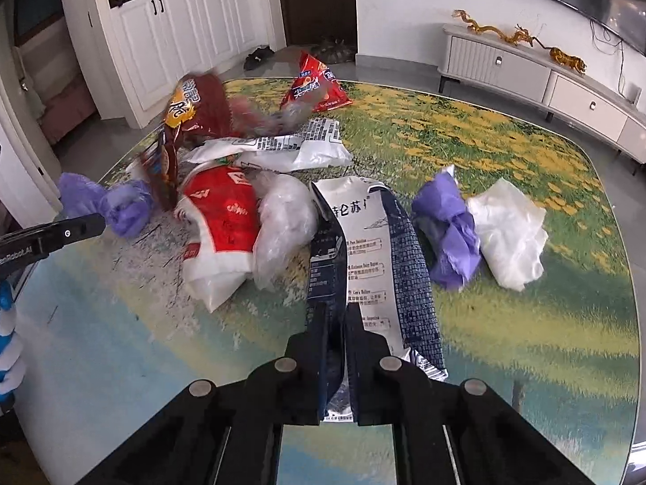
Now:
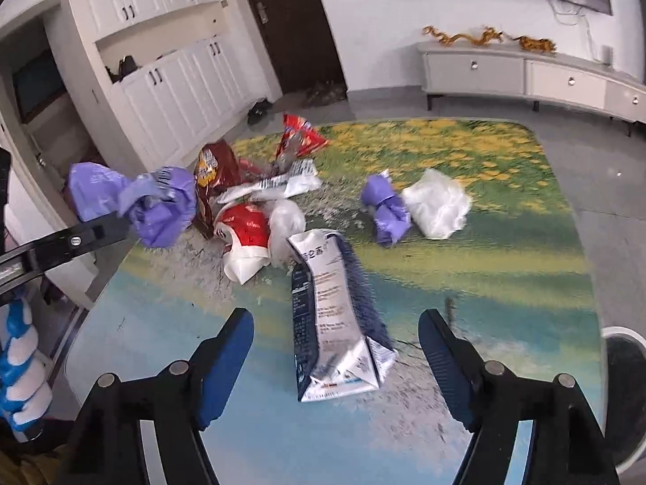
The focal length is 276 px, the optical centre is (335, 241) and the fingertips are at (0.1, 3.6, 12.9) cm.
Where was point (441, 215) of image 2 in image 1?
[517, 254]
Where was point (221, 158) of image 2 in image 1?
[206, 94]
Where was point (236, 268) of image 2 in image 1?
[202, 287]
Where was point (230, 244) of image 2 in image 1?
[198, 242]
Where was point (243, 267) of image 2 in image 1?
[212, 286]
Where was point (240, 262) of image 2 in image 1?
[208, 278]
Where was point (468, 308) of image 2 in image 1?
[537, 399]
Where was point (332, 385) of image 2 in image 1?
out of view
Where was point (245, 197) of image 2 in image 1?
[231, 158]
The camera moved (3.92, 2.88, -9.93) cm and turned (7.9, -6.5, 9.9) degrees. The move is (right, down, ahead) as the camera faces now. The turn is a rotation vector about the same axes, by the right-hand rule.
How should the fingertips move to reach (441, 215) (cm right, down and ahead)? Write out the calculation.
Match in image 1: (517, 254)
Lens distortion: too large to triangulate
Depth by eye ≈ 23.0 cm
Right of the camera ≈ 9.4 cm
Down from the camera ≈ -2.3 cm
Offset = (right, down, depth) - fingertips = (9.4, -2.3, 23.0) - (0.1, 3.6, 12.9) = (9.3, -5.9, 10.1) cm
Between the fingers? no
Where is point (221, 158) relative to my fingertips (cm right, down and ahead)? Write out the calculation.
Match in image 1: (206, 94)
Lens distortion: too large to triangulate
Depth by eye ≈ 29.9 cm
Right of the camera ≈ -13.6 cm
Down from the camera ≈ -10.0 cm
Offset = (right, down, depth) - fingertips = (-13.6, -10.0, 29.9) - (0.1, 3.6, 12.9) = (-13.7, -13.6, 17.0) cm
Between the fingers? no
